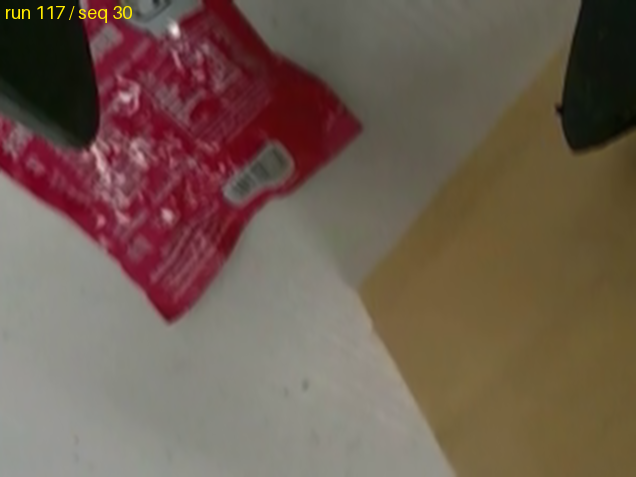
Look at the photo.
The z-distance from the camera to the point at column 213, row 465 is 26.9cm.
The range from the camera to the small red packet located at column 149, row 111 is 24.7cm.
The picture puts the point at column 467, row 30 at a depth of 25.7cm.
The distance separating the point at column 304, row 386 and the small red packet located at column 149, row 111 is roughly 9.9cm.
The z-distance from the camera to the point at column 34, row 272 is 25.7cm.
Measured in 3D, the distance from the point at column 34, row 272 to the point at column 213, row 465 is 8.3cm.
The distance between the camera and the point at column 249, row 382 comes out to 26.6cm.
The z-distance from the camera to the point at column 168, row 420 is 26.6cm.
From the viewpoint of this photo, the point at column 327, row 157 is 25.6cm away.
